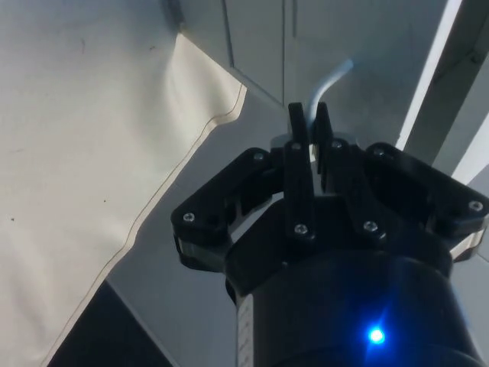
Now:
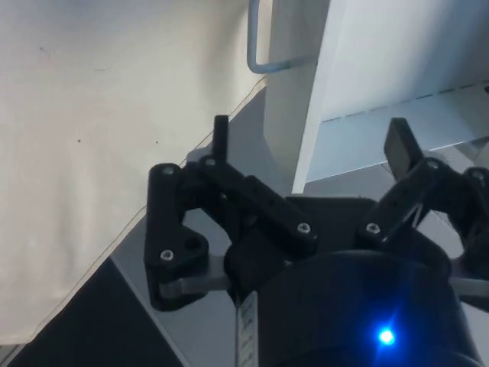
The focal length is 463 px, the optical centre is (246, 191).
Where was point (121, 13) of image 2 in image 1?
[22, 95]
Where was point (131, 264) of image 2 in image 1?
[135, 294]
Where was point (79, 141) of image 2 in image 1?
[12, 219]
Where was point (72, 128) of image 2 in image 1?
[1, 210]
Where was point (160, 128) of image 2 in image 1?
[105, 188]
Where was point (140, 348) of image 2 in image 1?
out of view
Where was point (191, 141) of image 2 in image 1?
[145, 192]
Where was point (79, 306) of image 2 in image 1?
[83, 345]
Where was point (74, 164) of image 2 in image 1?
[14, 241]
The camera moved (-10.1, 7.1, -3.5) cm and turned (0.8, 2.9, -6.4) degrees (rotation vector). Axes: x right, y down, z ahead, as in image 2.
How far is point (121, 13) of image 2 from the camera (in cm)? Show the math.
In image 1: (22, 95)
Lens distortion: small
With the camera's turn undone = (22, 95) rotated by (-0.8, -2.9, 6.4) degrees = (5, 73)
Parallax in x = 5 - 121 = -116 px
Pixels from centre = 5 - 246 = -241 px
Depth = (focal length · move right - pixels from centre · move ahead) / parallax = (463 · (-10.1) - (-241) · (-3.5)) / (-116) = (-4676.3 - 843.5) / (-116) = -5519.8 / (-116) = 47.6 cm
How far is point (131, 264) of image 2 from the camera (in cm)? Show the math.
In image 1: (135, 294)
Lens distortion: small
With the camera's turn undone = (135, 294) rotated by (-0.8, -2.9, 6.4) degrees = (98, 288)
Parallax in x = 98 - 131 = -33 px
Pixels from centre = 98 - 246 = -148 px
Depth = (focal length · move right - pixels from centre · move ahead) / parallax = (463 · (-10.1) - (-148) · (-3.5)) / (-33) = (-4676.3 - 518) / (-33) = -5194.3 / (-33) = 157.4 cm
